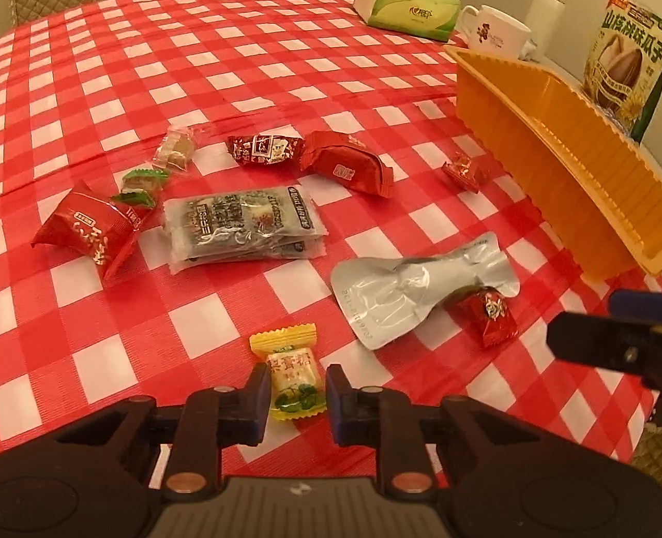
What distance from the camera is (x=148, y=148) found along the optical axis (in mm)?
239

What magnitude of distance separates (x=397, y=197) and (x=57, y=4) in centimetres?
112.7

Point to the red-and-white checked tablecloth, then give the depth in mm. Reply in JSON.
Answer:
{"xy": [207, 79], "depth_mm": 310}

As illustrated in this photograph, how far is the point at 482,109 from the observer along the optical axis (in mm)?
313

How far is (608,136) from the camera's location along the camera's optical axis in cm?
34.7

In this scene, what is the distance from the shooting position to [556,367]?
0.21 metres

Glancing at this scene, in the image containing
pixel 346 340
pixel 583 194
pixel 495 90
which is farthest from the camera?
pixel 495 90

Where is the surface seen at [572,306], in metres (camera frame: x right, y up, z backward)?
(0.178, -0.026, -0.242)

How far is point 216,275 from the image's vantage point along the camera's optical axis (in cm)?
19.9

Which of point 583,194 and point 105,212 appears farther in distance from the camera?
point 583,194

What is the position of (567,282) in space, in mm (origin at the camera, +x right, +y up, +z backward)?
(182, -9, -255)

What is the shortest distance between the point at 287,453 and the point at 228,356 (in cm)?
5.4

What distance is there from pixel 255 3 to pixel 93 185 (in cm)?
42.6

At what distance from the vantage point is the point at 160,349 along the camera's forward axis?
0.556 feet

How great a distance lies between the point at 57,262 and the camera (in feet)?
0.59

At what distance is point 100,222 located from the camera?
169 mm

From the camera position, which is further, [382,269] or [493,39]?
[493,39]

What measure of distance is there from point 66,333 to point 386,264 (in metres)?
0.17
